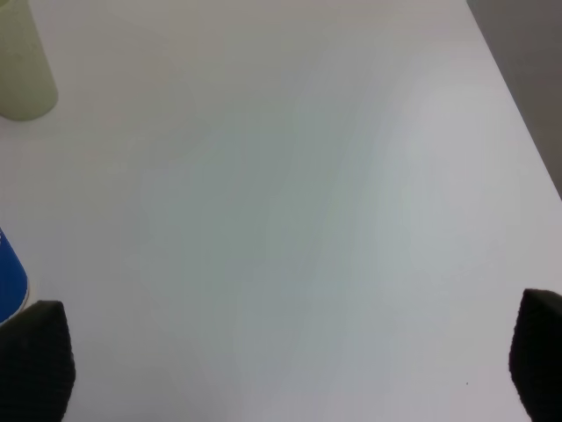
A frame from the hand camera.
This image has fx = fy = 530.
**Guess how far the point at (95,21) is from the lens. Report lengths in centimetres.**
54.1 centimetres.

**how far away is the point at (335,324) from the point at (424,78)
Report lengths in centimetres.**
26.5 centimetres.

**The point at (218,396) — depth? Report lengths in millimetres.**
311 millimetres.

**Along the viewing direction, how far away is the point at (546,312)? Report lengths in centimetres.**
11.0 centimetres.

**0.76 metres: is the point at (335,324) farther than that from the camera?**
Nope.

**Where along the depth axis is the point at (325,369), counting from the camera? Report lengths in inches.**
12.6 inches.

